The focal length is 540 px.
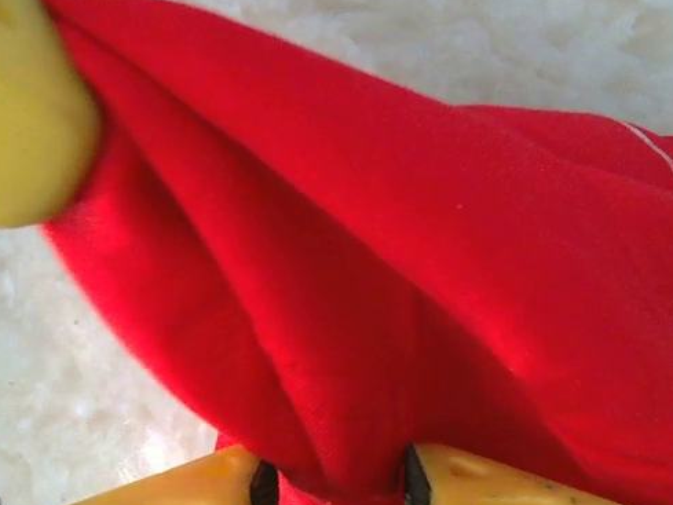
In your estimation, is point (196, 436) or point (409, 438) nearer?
point (409, 438)

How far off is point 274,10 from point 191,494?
1.309ft

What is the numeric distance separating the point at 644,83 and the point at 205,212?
32.9 centimetres

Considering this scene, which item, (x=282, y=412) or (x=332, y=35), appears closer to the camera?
(x=282, y=412)

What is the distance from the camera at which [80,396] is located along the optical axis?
30.2 cm

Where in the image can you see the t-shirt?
(449,231)

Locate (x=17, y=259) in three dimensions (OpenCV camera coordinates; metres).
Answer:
(-0.212, 0.005, 0.358)

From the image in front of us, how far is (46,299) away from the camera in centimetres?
33.8

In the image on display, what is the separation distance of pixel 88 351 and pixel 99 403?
1.32 inches

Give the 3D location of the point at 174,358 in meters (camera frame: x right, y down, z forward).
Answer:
(-0.020, 0.013, 0.067)

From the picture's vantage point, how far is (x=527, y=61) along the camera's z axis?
0.334 meters

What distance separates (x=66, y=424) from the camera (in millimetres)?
297

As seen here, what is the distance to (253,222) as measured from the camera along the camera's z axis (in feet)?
0.200

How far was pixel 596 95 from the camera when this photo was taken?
31.3cm

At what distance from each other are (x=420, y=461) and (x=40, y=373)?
0.989 ft

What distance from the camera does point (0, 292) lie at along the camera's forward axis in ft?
1.143

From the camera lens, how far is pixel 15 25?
0.145 ft
